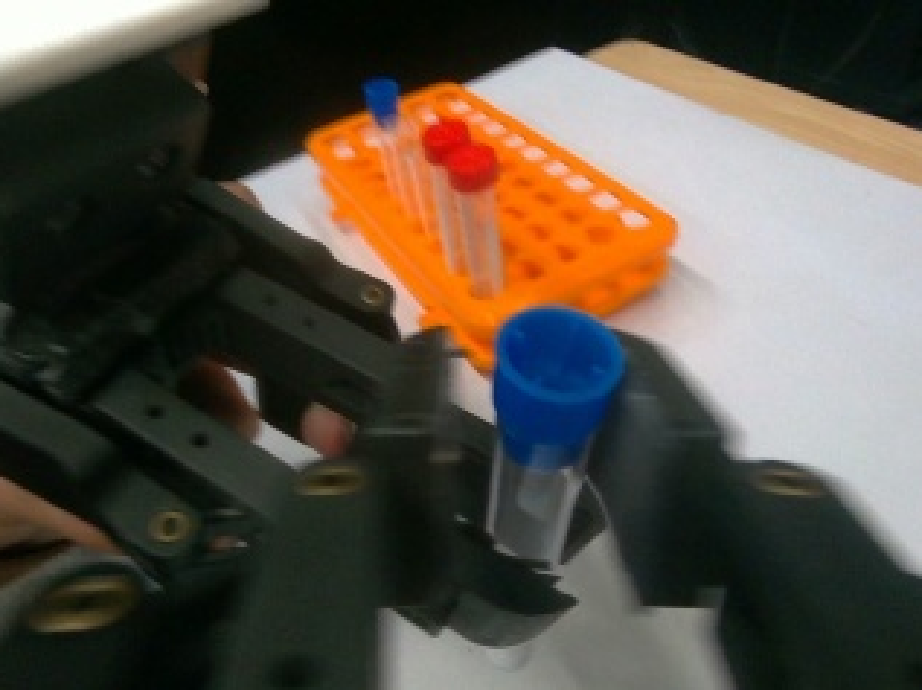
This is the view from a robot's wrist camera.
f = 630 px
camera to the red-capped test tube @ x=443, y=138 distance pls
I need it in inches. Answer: Approx. 10.1 in.
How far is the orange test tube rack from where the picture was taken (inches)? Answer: Approx. 12.6 in.
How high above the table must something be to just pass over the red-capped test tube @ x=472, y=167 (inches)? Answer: Approx. 4.7 in.
